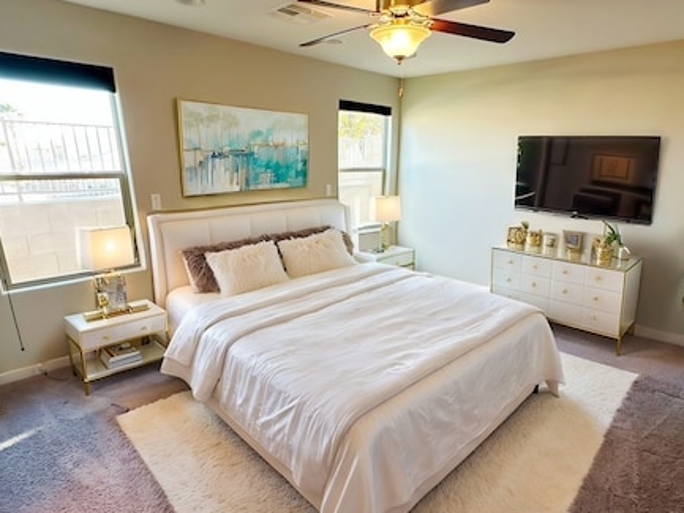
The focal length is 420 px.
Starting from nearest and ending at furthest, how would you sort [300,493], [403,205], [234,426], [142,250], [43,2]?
[300,493], [234,426], [43,2], [142,250], [403,205]

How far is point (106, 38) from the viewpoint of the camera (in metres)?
3.15

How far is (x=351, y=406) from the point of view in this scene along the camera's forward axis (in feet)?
5.64

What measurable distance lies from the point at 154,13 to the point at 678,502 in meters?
4.31

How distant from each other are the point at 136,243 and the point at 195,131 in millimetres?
1038

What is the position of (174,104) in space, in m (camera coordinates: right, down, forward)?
(-1.33, -1.20, 3.52)

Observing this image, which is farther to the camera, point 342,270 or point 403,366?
point 342,270

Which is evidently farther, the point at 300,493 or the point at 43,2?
the point at 43,2

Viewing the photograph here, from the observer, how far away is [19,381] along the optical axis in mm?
3074

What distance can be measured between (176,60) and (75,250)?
5.44ft

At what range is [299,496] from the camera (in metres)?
2.03

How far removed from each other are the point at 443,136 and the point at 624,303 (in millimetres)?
2676

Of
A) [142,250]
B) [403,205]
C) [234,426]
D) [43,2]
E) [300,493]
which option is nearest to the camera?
[300,493]

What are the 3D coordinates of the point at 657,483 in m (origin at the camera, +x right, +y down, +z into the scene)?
(1.62, 1.17, 2.03)

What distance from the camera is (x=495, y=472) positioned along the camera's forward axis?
84.4 inches

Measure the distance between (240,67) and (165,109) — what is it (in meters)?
0.81

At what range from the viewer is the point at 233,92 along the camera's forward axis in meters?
3.83

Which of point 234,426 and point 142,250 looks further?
point 142,250

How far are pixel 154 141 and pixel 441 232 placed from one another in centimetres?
330

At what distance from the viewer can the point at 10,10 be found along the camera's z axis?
2.79 m

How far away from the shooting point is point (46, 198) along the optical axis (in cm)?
314

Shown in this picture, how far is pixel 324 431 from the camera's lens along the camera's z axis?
5.61 ft

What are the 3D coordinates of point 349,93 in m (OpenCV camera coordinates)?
(0.10, -1.78, 4.78)
